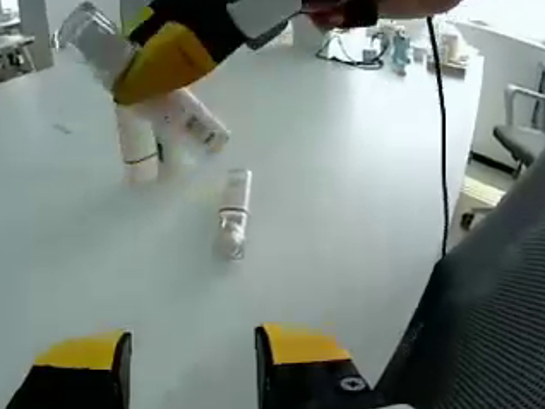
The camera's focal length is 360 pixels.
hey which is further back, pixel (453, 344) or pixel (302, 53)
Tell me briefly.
Pixel (302, 53) sits farther back.
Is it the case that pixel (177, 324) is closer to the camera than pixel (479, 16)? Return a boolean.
True
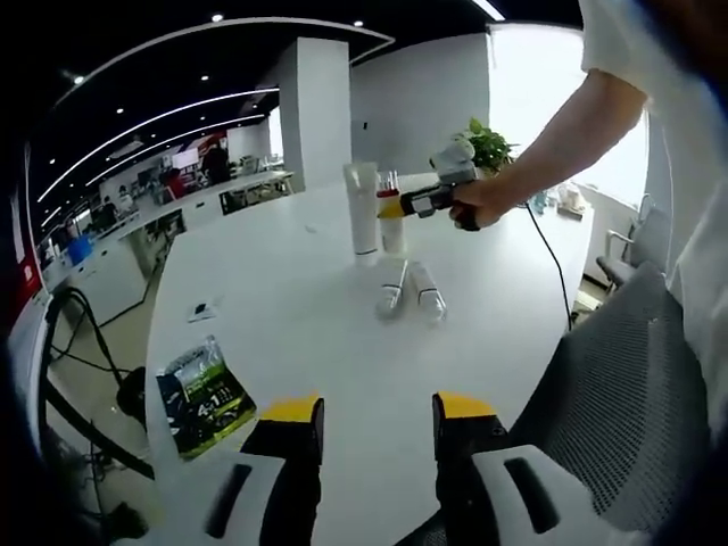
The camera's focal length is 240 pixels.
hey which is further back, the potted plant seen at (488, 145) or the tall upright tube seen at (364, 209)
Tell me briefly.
The potted plant sits farther back.
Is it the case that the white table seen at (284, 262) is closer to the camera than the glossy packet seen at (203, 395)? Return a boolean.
False
